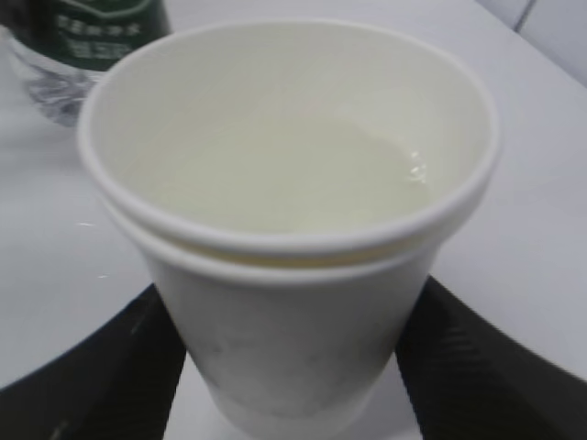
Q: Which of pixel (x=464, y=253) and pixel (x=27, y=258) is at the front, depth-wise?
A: pixel (x=27, y=258)
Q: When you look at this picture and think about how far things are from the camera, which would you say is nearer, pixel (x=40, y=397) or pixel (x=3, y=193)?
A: pixel (x=40, y=397)
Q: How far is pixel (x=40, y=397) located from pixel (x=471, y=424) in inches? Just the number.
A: 2.7
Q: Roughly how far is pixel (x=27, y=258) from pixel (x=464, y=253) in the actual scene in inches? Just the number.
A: 7.9
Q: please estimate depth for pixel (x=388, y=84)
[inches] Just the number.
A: 4.1
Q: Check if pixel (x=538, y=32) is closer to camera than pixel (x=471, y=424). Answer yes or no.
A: no
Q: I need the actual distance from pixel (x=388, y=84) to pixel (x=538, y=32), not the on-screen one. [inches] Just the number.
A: 16.4
